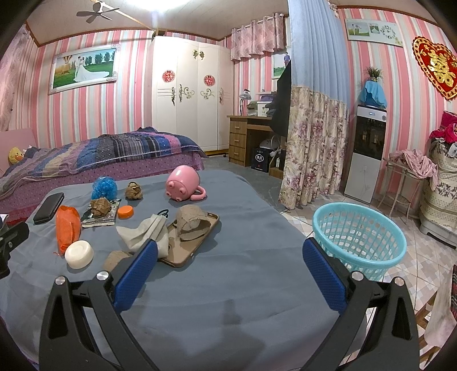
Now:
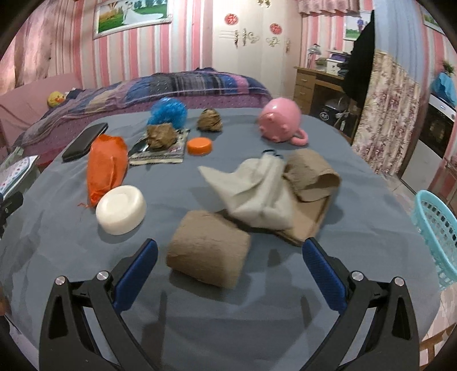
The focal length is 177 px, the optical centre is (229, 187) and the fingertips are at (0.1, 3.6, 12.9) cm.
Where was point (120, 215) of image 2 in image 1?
[79, 256]
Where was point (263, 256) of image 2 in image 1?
[154, 273]
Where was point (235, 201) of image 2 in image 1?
[131, 243]
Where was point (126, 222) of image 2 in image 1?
[83, 260]
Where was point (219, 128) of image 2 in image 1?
[140, 196]
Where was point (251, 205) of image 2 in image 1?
[138, 244]
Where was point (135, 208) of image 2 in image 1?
[86, 252]
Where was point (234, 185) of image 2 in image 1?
[133, 234]
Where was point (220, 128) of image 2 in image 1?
[141, 196]
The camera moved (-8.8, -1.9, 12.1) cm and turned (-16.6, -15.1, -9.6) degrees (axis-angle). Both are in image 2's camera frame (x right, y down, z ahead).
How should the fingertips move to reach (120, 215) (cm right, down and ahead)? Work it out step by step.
Match in image 1: (79, 256)
Lens distortion: too large to triangulate
Depth: about 14.7 cm
Right of the camera: about -10.6 cm
Down from the camera: about 2.7 cm
Offset = (right, down, depth) - fingertips = (-10.6, 2.7, 14.7) - (0.1, 3.6, 12.9) = (-10.7, -0.9, 1.8) cm
Between the fingers? no
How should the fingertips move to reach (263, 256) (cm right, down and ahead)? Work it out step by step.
Match in image 1: (154, 273)
Lens distortion: too large to triangulate
Depth: about 14.1 cm
Right of the camera: about 3.0 cm
Down from the camera: about 5.9 cm
Offset = (right, down, depth) - fingertips = (3.0, 5.9, 14.1) - (0.1, 3.6, 12.9) = (2.9, 2.3, 1.2) cm
Between the fingers? no
